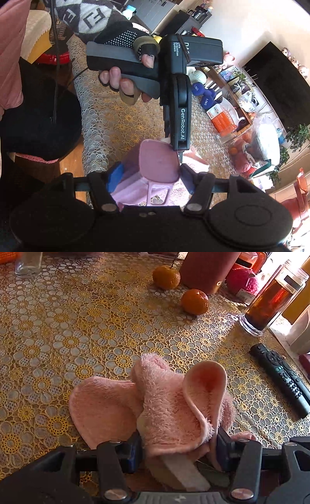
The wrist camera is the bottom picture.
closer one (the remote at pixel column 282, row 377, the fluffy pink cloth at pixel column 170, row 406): fluffy pink cloth
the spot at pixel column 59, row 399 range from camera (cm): 19
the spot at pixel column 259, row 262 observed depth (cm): 52
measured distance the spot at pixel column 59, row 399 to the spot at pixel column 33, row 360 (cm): 6
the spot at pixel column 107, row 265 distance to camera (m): 0.38
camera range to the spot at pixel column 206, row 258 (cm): 38
